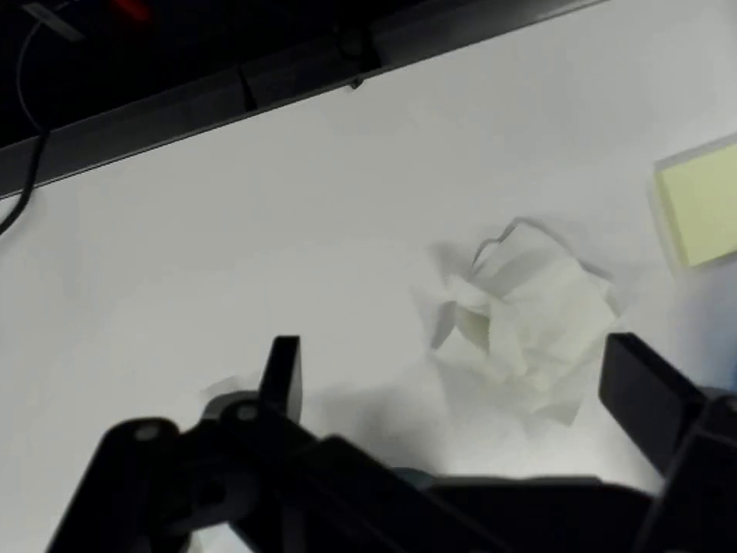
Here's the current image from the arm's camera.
> What's the distance to the point at (17, 306) from the camera position?
Relative to the camera, the point at (17, 306) sits at a depth of 440 millimeters.
> What's the distance to the crumpled tissue at (537, 307) from the camera position?
Relative to the camera, the crumpled tissue at (537, 307) sits at a depth of 437 millimeters.
> What's the distance to the point at (633, 57) from the camera position?
Relative to the camera, the point at (633, 57) sits at a depth of 425 millimeters.
> What's the distance to the point at (26, 209) from the camera position?
Relative to the camera, the point at (26, 209) sits at a depth of 432 millimeters.
> What's the distance to the point at (153, 220) from the camera position?
Relative to the camera, the point at (153, 220) sits at a depth of 433 millimeters.
> What's the distance to the point at (669, 28) from the camera position?
Relative to the camera, the point at (669, 28) sits at a depth of 423 millimeters.
> Give me the depth of the point at (372, 195).
The distance from the camera to the point at (372, 195) is 434 millimeters.
> does the point at (239, 140) sit further than 700 millimeters away from the lens
no
